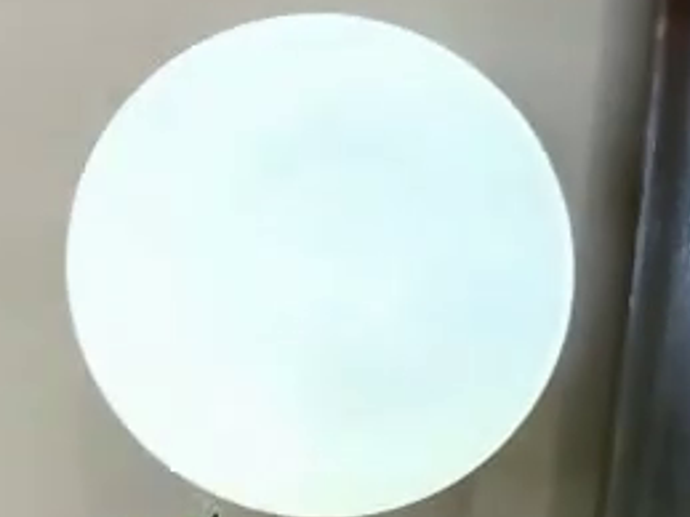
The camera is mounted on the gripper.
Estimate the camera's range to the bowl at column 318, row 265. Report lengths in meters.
Approximately 0.226 meters

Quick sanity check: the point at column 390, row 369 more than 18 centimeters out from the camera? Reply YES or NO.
YES

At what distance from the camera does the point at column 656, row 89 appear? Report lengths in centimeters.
Approximately 23.7 centimeters

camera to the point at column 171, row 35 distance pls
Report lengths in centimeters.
Approximately 26.1 centimeters

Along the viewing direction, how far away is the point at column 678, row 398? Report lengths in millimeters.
Approximately 258 millimeters

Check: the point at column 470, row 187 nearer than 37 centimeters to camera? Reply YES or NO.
YES

